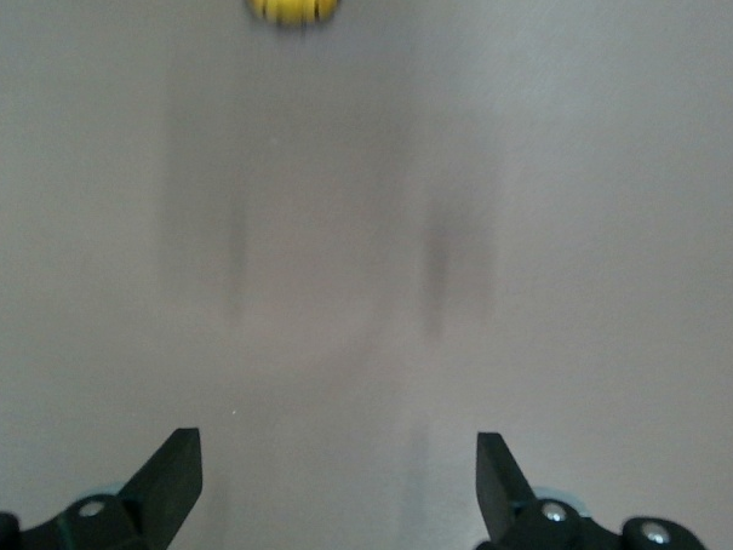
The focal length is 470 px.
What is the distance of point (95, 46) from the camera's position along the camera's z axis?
23.7 cm

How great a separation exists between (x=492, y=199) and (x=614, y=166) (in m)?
0.057

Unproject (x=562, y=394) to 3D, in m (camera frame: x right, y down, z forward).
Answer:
(0.092, 0.056, 0.217)

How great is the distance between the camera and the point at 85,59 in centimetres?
23.8

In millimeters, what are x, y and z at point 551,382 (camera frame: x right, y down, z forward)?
(87, 50, 217)

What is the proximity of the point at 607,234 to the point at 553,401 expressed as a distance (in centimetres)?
8.2

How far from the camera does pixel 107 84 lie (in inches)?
9.34

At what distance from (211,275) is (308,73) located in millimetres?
110

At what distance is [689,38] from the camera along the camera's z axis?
8.12 inches

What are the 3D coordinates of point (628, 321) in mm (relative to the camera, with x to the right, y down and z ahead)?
(121, 22, 213)

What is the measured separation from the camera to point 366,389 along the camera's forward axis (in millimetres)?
227

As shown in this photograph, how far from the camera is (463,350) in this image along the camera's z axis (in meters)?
0.221

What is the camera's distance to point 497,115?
8.53 inches

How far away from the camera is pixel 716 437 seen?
210 mm

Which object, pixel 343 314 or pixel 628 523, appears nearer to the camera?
pixel 628 523

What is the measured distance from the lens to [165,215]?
236 mm

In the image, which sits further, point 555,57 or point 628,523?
point 555,57

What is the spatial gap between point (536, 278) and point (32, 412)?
0.265m

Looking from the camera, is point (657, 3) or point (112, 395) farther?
point (112, 395)

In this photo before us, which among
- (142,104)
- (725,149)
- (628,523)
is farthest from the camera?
(142,104)

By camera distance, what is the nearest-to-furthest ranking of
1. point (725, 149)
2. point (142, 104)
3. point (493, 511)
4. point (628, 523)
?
point (628, 523), point (493, 511), point (725, 149), point (142, 104)

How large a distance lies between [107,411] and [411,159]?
20.0cm

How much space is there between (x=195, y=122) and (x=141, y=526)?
18.4cm
